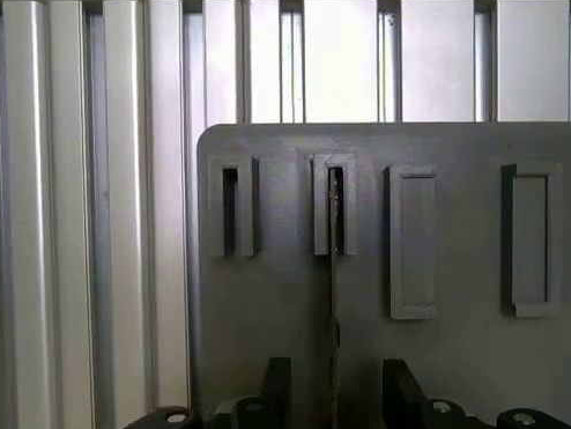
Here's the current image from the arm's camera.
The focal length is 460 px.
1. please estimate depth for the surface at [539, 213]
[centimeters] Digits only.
16.8
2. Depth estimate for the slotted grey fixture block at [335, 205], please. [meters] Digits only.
0.164
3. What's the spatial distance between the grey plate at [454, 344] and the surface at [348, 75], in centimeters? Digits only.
11.6
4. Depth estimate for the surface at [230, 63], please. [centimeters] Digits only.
18.7
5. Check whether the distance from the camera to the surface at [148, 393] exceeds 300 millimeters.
nope
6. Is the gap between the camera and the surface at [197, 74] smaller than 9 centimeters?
nope
